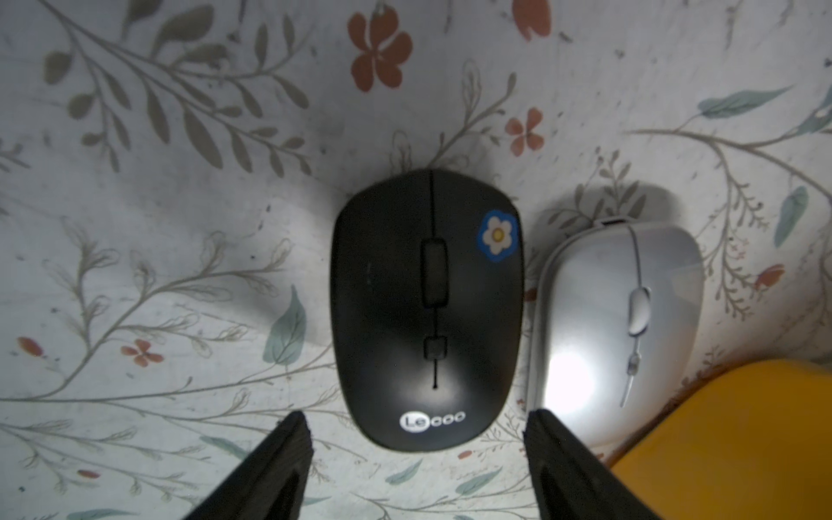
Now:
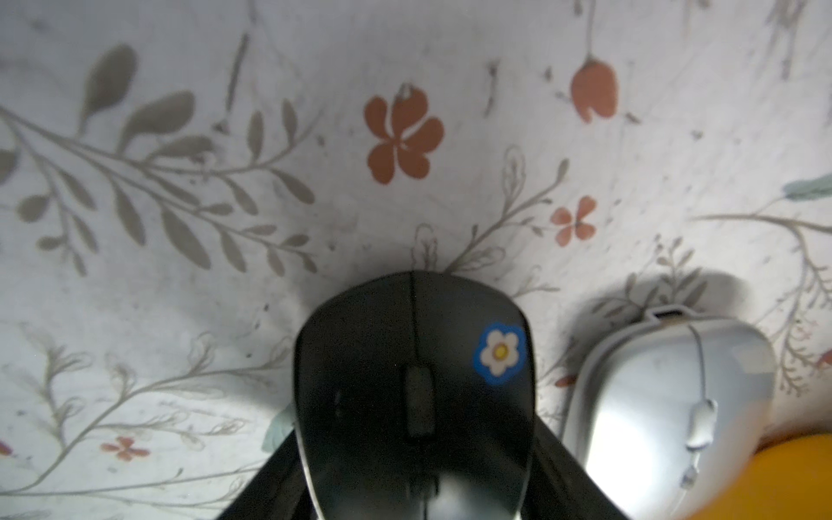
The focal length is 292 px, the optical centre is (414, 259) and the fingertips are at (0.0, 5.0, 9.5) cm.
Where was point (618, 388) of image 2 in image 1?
[566, 281]
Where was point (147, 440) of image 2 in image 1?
[162, 344]
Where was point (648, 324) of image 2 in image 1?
[594, 228]
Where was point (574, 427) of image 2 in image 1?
[536, 342]
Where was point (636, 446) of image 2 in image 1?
[586, 334]
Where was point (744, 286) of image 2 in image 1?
[678, 201]
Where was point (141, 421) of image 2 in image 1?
[157, 324]
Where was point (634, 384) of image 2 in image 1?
[580, 274]
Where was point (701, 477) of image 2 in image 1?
[644, 367]
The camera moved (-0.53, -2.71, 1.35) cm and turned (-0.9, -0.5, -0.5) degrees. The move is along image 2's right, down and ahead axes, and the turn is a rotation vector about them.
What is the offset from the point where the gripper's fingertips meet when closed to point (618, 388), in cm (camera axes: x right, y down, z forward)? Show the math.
In image 1: (566, 281)
Lens distortion: small
Without the rotation = (566, 281) rotated by (0.9, 0.5, 0.5) degrees = (569, 278)
Parallax in y = 278 - 388 = -110 px
Pixels from centre = 278 - 259 = 19 px
Depth = (focal length * move down - pixels from centre * move ahead) / parallax = (292 * (-2.71) - 19 * 1.35) / (-110) = (-791.32 - 25.65) / (-110) = -816.97 / (-110) = 7.4 cm
Right of the camera ~ 5.2 cm
Down from the camera ~ 3.1 cm
Offset = (right, down, depth) - fingertips = (5.2, 3.1, 7.4) - (0.0, 5.0, 9.5) = (5.2, -1.9, -2.1) cm
If I closed now, would that point be between the fingertips? no
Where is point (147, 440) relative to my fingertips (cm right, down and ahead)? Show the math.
In image 1: (162, 344)
Lens distortion: small
Without the rotation = (162, 344) rotated by (0.9, 0.5, 0.5) degrees = (167, 336)
Parallax in y = 336 - 440 = -104 px
Pixels from centre = 336 - 259 = 77 px
Depth = (focal length * move down - pixels from centre * move ahead) / parallax = (292 * (-2.71) - 77 * 1.35) / (-104) = (-791.32 - 103.95) / (-104) = -895.27 / (-104) = 8.6 cm
Right of the camera ~ -7.9 cm
Down from the camera ~ 5.0 cm
Offset = (right, down, depth) - fingertips = (-7.9, 5.0, 8.6) - (0.0, 5.0, 9.5) = (-7.9, 0.0, -0.9) cm
If I closed now, would that point be between the fingertips? no
